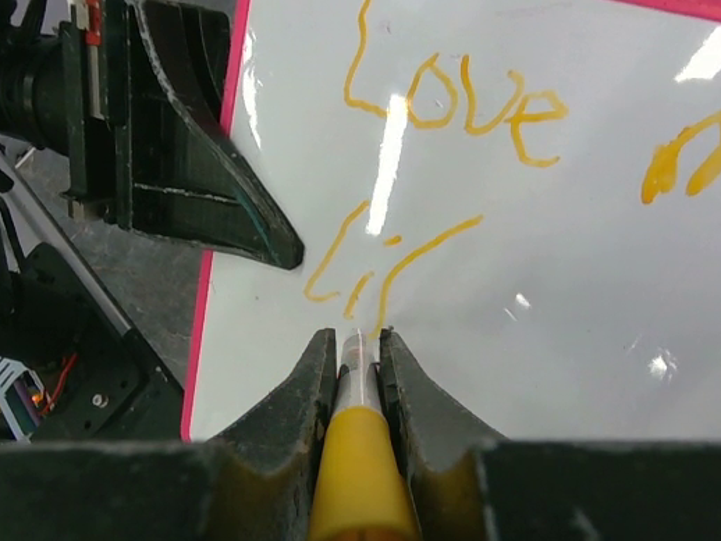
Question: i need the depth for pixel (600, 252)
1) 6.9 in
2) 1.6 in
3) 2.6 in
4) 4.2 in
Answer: 1

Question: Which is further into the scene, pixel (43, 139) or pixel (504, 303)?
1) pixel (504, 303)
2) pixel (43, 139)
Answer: 2

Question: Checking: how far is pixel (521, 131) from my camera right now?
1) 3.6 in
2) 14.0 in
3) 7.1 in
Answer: 3

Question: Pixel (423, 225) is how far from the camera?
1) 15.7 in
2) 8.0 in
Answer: 2

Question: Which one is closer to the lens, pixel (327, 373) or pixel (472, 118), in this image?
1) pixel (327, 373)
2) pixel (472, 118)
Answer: 1

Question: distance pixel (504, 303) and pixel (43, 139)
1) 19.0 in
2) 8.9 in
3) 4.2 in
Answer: 2

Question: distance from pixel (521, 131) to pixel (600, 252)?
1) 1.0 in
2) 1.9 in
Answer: 2

